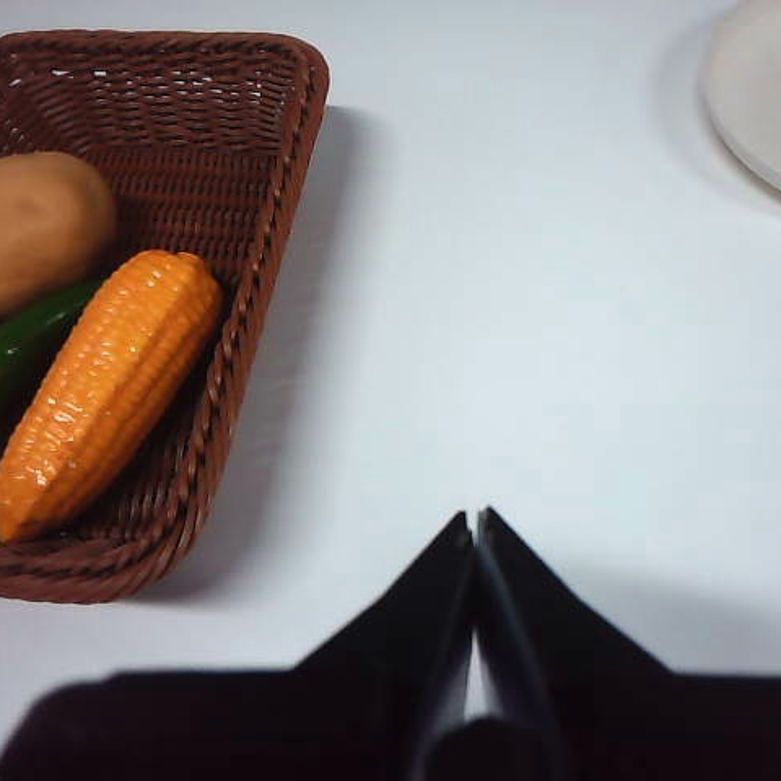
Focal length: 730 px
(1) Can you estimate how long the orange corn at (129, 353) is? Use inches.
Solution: Somewhere around 5.1 in.
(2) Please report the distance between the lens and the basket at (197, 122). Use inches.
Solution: 15.9 in or so.
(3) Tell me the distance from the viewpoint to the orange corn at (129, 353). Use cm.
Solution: Somewhere near 29.0 cm.
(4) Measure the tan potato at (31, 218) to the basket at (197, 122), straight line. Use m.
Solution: Best guess: 0.118 m.
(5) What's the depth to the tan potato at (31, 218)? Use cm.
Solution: I'd estimate 31.8 cm.
